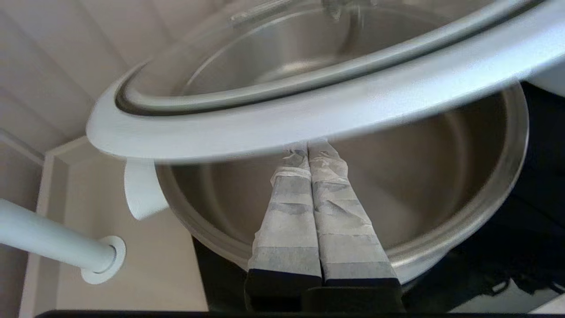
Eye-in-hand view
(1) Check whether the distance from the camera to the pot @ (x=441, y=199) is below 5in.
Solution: No
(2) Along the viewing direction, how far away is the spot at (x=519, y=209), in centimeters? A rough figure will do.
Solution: 30
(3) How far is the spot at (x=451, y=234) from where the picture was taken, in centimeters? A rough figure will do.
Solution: 17
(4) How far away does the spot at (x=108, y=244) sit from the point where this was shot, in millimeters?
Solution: 350
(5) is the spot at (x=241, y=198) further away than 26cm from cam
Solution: Yes
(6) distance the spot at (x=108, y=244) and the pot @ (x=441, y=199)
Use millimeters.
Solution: 377
